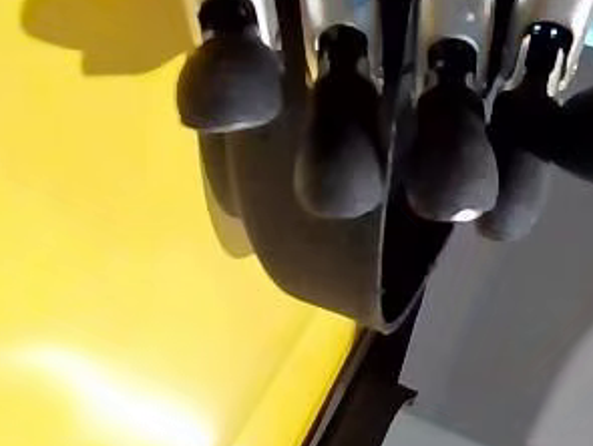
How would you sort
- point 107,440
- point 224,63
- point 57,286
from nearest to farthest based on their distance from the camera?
point 224,63
point 57,286
point 107,440

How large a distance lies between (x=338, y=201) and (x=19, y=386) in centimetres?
9.5

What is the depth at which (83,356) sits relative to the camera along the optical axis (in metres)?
0.173

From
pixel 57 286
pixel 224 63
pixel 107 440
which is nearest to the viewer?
pixel 224 63

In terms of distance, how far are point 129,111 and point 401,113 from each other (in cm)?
5.9

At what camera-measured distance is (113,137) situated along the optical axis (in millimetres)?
142

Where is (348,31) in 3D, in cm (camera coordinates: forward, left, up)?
(11.1, -0.9, 3.5)

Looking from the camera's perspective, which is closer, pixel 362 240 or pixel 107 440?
pixel 362 240

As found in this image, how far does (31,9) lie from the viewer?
0.110 meters

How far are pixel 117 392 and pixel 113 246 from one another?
0.187 ft

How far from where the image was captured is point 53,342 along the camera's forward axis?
0.160m

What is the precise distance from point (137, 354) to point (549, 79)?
0.465 ft

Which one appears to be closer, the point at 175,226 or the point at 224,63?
the point at 224,63

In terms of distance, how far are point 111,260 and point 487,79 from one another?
0.101 m

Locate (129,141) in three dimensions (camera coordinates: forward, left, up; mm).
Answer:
(147, 36, 18)

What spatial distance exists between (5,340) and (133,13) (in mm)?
74

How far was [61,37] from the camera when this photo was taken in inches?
4.65

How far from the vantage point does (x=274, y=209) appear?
0.156 m

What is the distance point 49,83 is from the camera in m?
0.121

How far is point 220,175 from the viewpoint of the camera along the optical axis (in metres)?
0.180

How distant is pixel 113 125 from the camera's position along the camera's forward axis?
5.51 inches

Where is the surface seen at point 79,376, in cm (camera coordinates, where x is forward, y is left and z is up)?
(17.7, 5.4, -3.9)
